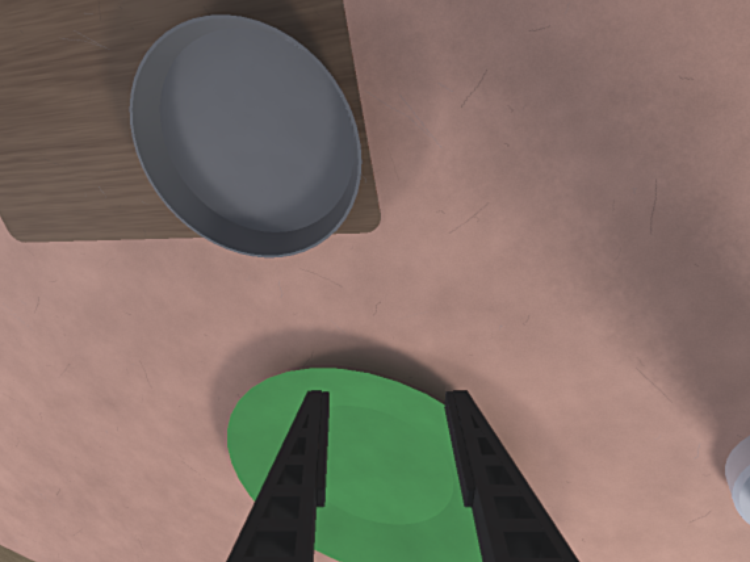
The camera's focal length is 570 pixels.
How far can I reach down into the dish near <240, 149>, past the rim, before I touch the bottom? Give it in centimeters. 1.8 cm.
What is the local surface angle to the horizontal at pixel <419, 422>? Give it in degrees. 18°.
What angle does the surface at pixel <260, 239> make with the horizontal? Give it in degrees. 66°.
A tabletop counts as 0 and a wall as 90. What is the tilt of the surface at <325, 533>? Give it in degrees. 19°.
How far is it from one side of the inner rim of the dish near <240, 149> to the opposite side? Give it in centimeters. 14.3 cm.
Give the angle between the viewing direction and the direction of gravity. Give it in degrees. 37°.
